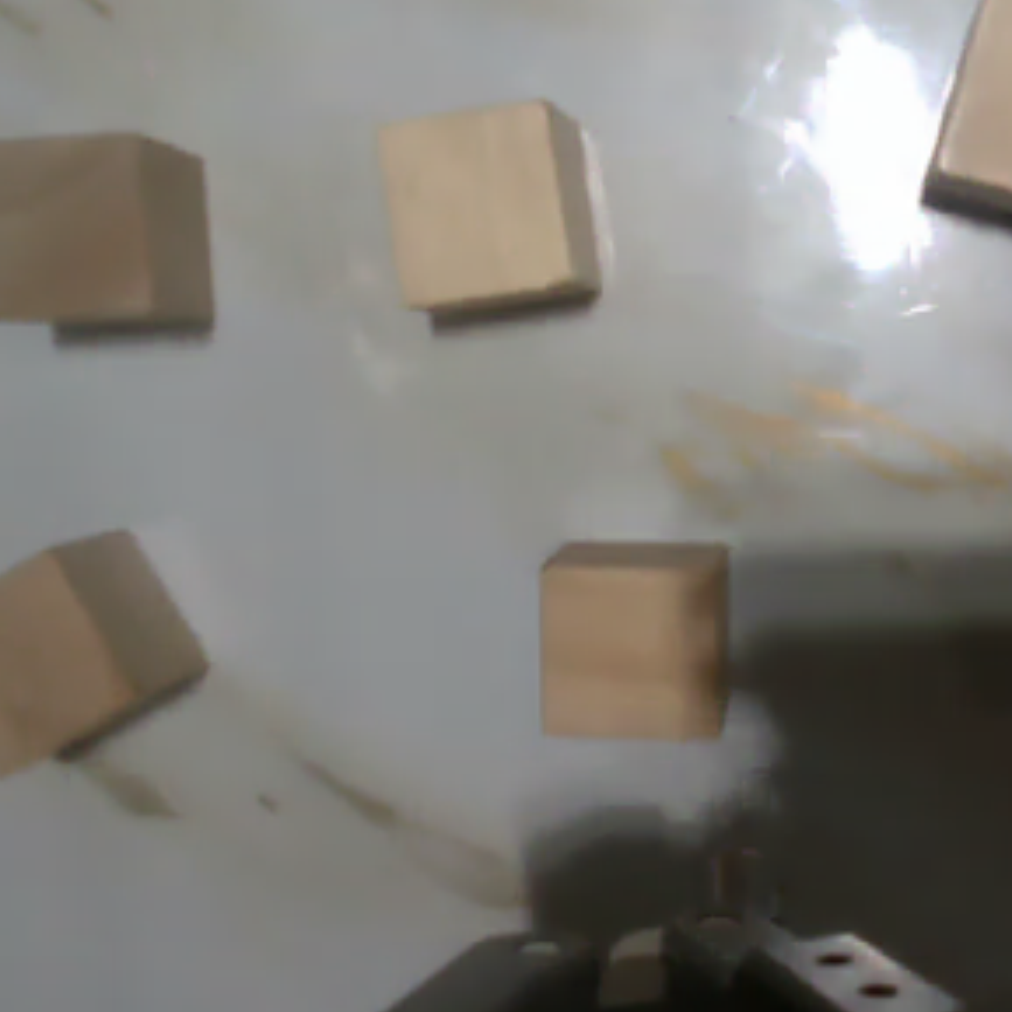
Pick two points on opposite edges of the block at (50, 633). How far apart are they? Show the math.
Actual span: about 3.1 cm
Opposite edges: (12, 568), (107, 728)
Apparent span = sqrt((107 - 12)^2 + (728 - 568)^2) = 186 px
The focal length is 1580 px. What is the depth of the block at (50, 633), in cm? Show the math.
Distance from the camera = focal length * actual span / apparent span = 1580 * 3.1 / 186 = 26.3 cm
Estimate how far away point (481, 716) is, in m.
0.296
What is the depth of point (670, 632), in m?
0.261
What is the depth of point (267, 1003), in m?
0.304
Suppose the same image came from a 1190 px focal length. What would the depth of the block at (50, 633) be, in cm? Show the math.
Distance from the camera = focal length * actual span / apparent span = 1190 * 3.1 / 186 = 19.8 cm
